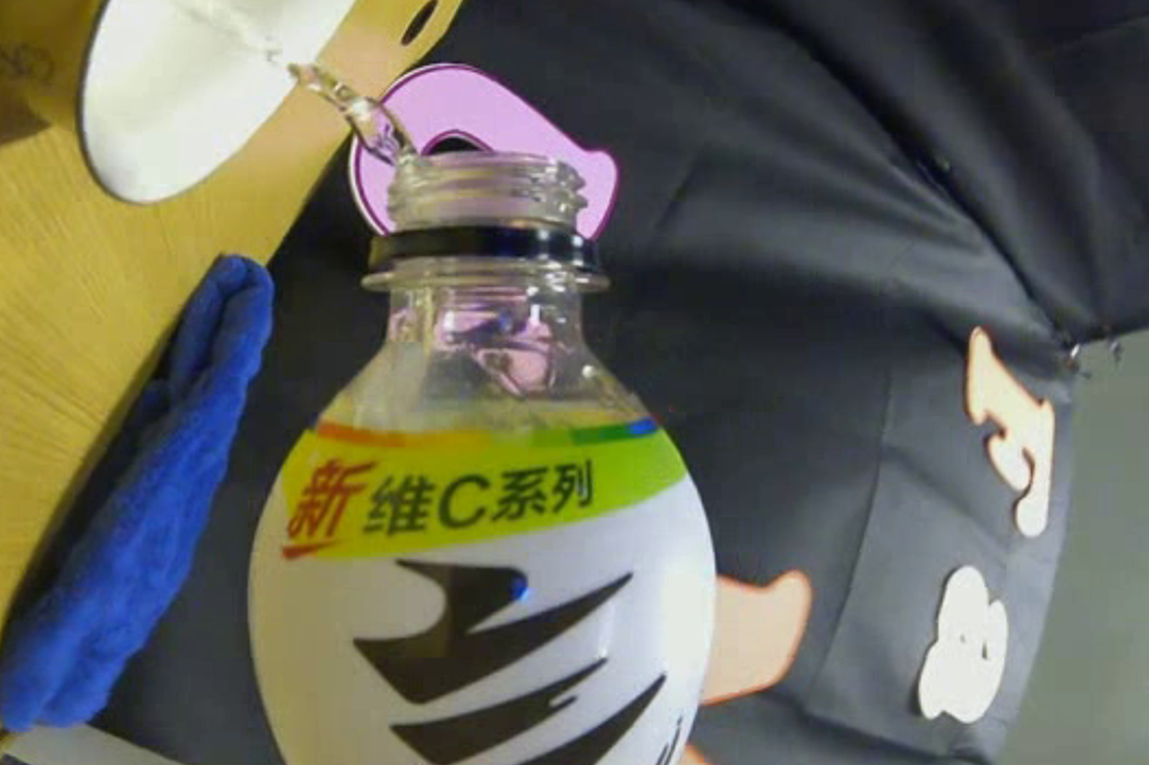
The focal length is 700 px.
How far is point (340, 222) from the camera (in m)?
0.665
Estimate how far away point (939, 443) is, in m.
0.939
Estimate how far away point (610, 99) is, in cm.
75.7
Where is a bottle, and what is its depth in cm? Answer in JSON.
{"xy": [479, 560], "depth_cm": 7.3}
